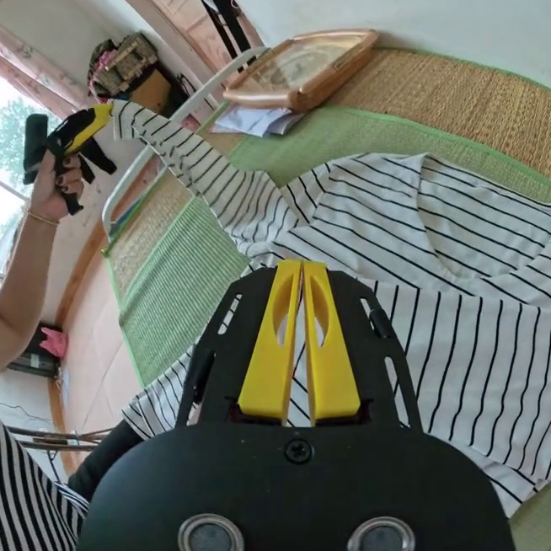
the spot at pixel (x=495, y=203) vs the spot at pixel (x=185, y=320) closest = spot at pixel (x=495, y=203)
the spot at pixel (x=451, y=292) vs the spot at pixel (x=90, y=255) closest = spot at pixel (x=451, y=292)
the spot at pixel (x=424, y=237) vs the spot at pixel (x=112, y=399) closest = spot at pixel (x=424, y=237)
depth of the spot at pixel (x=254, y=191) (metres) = 0.49
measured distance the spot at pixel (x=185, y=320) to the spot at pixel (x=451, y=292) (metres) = 0.48
